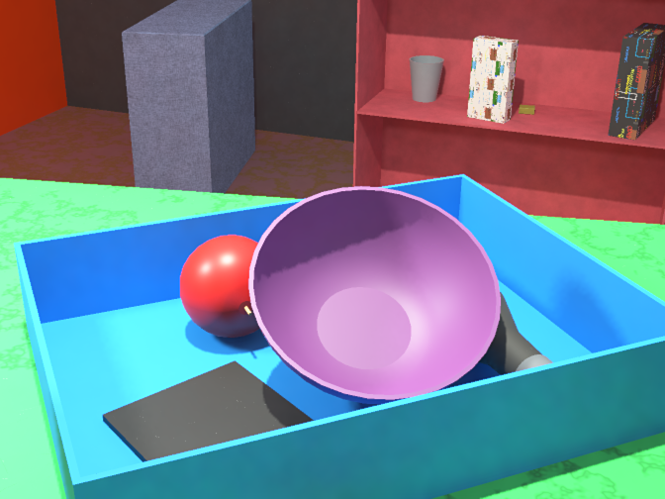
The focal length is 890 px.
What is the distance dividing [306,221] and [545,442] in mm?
224

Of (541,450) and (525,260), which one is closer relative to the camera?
(541,450)

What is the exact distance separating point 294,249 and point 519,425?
203mm

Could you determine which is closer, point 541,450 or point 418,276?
point 541,450

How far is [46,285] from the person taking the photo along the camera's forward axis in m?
0.701

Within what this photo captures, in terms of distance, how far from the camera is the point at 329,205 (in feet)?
2.130

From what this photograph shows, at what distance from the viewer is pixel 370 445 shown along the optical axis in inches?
19.76

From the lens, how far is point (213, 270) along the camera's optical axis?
655 mm

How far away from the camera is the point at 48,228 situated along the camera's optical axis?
2.913ft

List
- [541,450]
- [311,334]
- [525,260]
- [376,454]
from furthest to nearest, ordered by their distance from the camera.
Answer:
[525,260] > [311,334] > [541,450] > [376,454]

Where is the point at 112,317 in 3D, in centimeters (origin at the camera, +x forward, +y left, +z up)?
(72.4, 18.0, -5.5)

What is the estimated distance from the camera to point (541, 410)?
547 mm

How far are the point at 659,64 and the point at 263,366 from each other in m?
1.532

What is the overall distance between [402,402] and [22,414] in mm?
276

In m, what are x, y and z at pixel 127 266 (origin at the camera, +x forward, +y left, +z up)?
(0.723, 0.168, -0.014)

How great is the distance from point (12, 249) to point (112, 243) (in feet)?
0.607

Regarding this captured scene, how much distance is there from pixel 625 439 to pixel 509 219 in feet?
0.756

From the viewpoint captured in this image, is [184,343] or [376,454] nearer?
[376,454]

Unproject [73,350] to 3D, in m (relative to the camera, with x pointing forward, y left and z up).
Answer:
(0.677, 0.198, -0.078)

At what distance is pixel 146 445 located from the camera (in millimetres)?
567

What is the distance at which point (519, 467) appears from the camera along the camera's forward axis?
56.0 centimetres

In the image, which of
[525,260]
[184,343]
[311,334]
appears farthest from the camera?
[525,260]

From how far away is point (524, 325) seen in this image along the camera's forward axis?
0.722 metres
